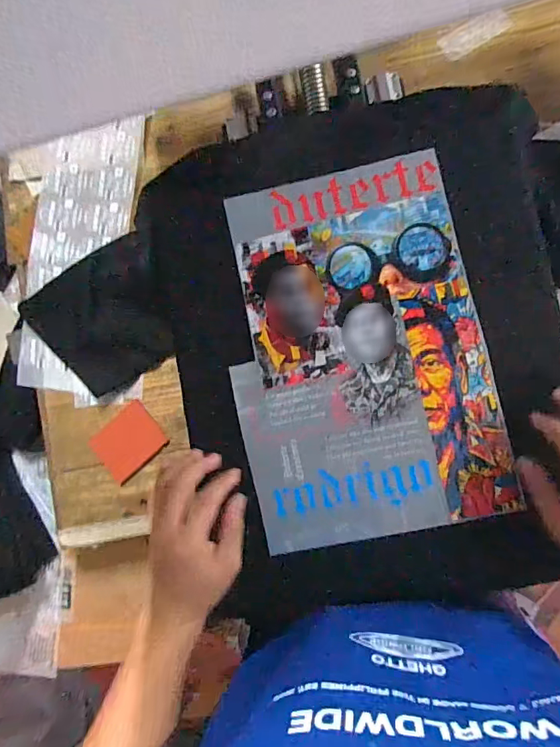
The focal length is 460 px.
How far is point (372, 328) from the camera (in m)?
0.483
